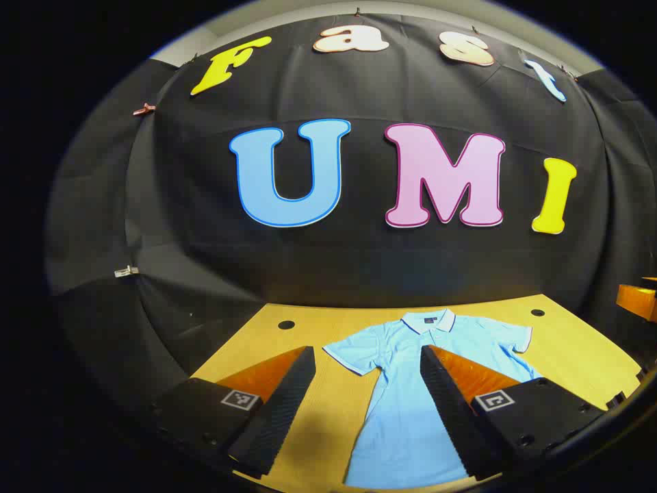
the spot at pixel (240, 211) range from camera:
58.9 cm
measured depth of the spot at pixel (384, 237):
56.8 cm
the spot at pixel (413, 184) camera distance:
50.5 cm
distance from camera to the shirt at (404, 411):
27.2 cm
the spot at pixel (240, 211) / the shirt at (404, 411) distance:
65.8 cm
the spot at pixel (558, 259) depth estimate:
47.9 cm
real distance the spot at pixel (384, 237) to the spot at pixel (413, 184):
17.6 cm
